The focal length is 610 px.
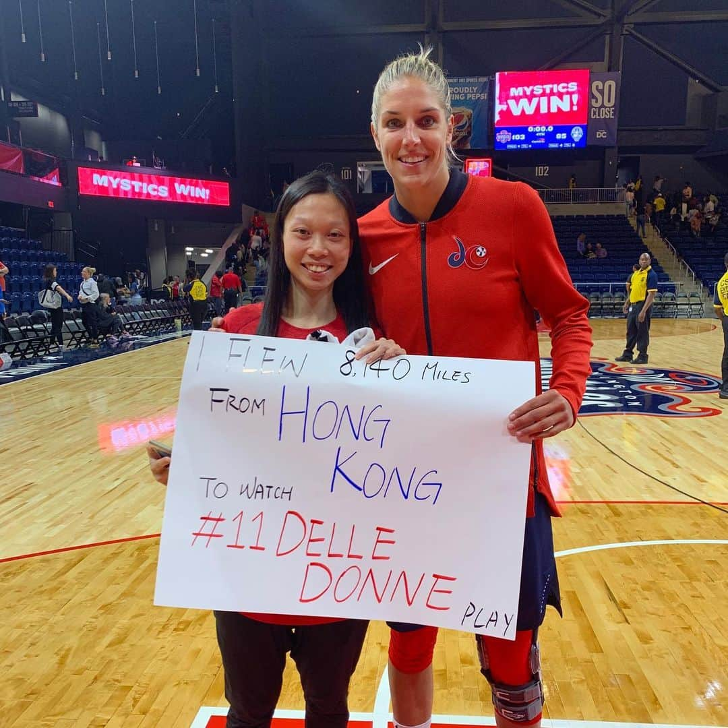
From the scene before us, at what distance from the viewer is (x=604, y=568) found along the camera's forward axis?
2.54 m

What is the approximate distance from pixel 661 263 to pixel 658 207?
8.61ft

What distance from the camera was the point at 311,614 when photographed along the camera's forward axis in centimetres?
112

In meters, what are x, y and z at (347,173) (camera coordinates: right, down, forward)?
(-0.55, -6.38, 20.61)

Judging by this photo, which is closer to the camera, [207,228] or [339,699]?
[339,699]

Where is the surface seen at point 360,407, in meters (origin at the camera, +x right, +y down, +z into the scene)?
(-0.01, 0.08, 1.17)

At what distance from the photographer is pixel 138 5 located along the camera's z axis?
636 inches

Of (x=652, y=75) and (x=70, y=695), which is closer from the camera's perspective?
(x=70, y=695)

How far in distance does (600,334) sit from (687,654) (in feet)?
32.4

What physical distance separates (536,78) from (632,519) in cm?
1741

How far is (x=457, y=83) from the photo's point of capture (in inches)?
714

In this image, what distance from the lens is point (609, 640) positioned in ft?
6.71

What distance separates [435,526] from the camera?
1152 mm

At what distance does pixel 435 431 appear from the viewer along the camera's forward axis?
1.16 m

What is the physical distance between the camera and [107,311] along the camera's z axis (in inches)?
419

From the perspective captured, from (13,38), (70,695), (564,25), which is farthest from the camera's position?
(564,25)

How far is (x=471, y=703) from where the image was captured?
175 cm

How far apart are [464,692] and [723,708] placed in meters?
0.71

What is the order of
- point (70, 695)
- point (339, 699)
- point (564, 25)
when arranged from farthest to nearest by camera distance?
1. point (564, 25)
2. point (70, 695)
3. point (339, 699)

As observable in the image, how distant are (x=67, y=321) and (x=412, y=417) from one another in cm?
1142

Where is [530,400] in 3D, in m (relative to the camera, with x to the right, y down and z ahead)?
(0.30, 0.07, 1.11)

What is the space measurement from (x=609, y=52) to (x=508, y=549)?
71.4 feet

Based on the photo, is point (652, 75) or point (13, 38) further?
point (652, 75)
